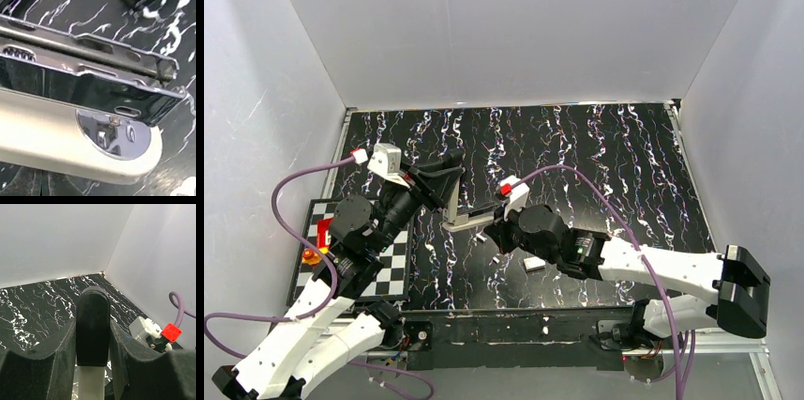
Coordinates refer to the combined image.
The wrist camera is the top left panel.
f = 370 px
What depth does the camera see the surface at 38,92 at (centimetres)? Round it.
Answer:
11 cm
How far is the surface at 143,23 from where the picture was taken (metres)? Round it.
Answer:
0.38 m
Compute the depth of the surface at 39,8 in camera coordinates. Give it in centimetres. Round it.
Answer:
40 cm
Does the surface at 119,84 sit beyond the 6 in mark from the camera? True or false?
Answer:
false
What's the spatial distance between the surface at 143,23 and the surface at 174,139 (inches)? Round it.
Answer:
5 in
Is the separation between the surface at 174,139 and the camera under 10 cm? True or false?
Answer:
false
